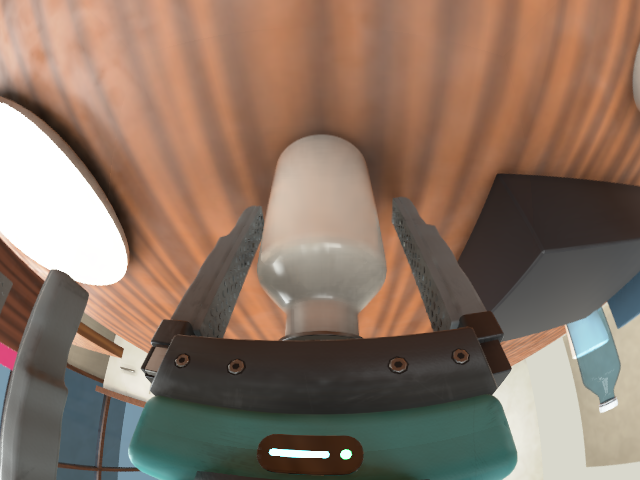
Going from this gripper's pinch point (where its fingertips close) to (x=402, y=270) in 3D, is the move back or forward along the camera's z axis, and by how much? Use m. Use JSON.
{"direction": "forward", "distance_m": 0.083}

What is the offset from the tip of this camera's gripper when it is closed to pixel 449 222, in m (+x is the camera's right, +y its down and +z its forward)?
(0.098, 0.003, 0.031)

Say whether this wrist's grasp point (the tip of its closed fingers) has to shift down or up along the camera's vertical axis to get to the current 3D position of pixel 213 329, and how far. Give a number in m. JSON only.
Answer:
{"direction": "down", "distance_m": 0.049}

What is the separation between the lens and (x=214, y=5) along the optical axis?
0.085 metres

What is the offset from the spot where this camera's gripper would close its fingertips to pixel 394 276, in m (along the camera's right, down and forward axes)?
(0.069, 0.053, 0.092)

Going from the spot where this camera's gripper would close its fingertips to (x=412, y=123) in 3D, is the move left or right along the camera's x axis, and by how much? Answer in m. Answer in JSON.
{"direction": "right", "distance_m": 0.047}

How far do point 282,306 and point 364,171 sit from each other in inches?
3.11

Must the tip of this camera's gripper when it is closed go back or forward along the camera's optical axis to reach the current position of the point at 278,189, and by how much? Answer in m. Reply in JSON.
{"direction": "back", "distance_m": 0.044}

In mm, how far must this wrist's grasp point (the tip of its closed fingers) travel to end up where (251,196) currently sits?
54

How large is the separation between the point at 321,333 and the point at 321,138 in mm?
100

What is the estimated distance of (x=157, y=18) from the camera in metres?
0.084

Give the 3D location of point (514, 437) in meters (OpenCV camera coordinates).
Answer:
(2.947, 2.992, 2.578)

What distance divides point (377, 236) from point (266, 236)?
45mm

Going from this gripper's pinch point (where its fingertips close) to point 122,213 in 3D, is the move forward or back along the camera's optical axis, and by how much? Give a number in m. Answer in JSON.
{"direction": "forward", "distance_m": 0.021}

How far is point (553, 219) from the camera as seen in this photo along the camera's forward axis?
0.126 metres

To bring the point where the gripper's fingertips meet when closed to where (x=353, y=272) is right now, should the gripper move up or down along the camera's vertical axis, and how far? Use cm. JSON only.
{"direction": "down", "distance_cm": 2.8}

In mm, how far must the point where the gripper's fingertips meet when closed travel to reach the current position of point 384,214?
49

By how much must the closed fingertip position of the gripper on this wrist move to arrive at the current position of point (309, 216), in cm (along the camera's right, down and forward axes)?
(-0.8, 0.8, -6.7)

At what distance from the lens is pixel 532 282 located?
139 millimetres

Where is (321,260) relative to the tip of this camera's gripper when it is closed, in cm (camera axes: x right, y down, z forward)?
(-0.4, 2.4, -7.4)
